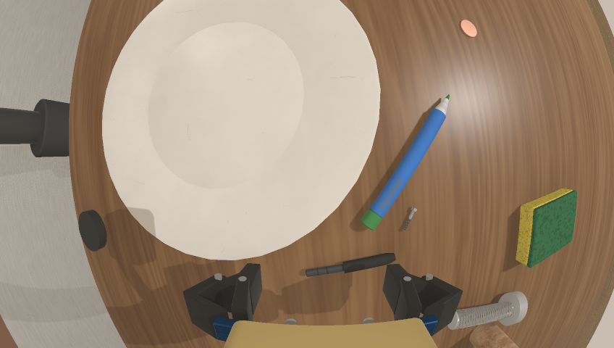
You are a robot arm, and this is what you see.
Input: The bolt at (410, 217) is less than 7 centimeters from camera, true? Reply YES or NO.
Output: NO
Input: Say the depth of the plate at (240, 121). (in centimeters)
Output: About 16.7 centimeters
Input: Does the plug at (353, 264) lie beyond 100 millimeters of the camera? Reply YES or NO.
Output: YES
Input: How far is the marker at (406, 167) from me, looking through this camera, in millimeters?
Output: About 155 millimeters
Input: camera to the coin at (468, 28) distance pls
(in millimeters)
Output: About 151 millimeters
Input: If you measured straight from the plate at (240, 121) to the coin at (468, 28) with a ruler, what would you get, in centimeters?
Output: About 22.8 centimeters
